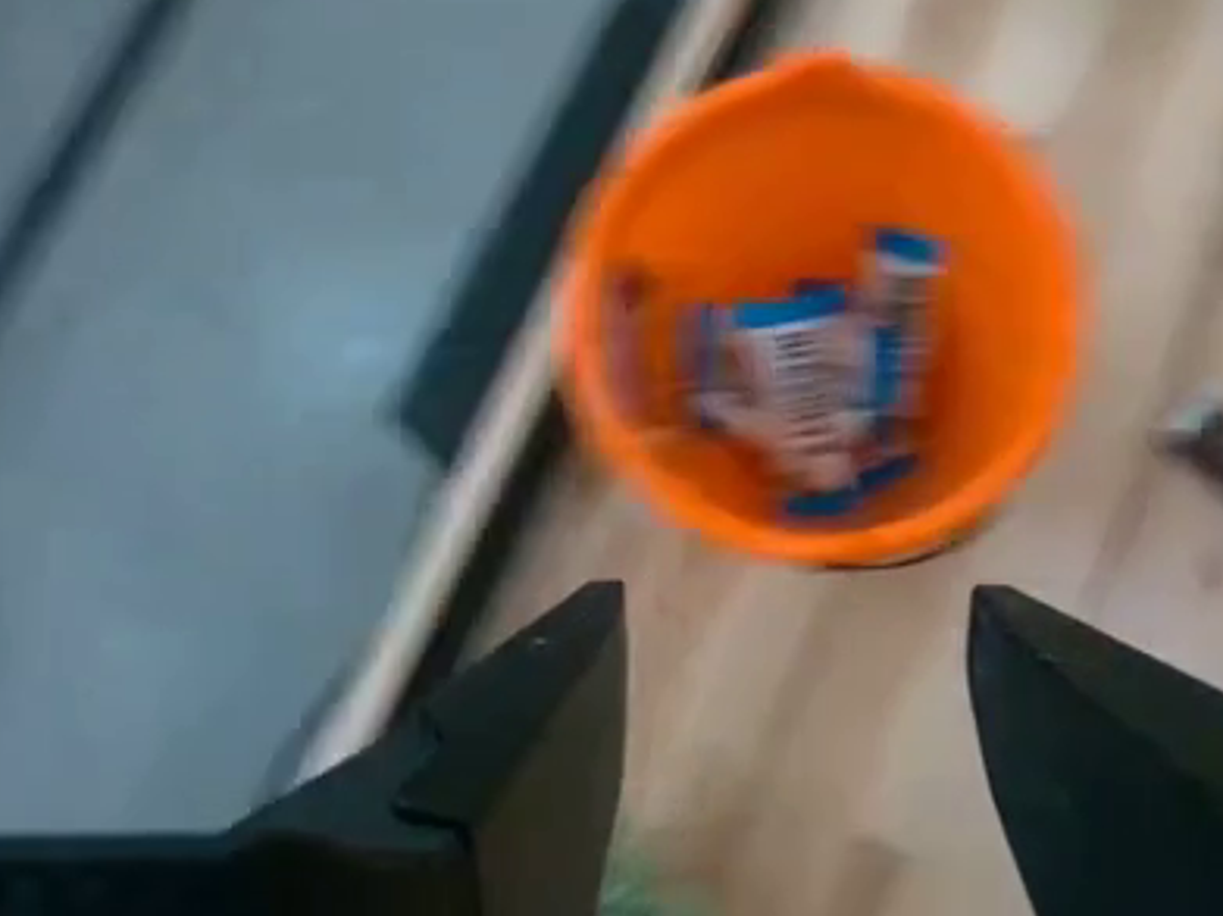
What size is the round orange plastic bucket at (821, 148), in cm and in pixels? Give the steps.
Real size: about 16.7 cm
Edges: (588, 211), (1059, 413)
Size in the image = sqrt((1059 - 588)^2 + (413 - 211)^2) = 512 px
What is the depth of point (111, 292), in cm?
145.3
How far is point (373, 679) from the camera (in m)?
0.451
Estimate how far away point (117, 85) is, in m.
1.510
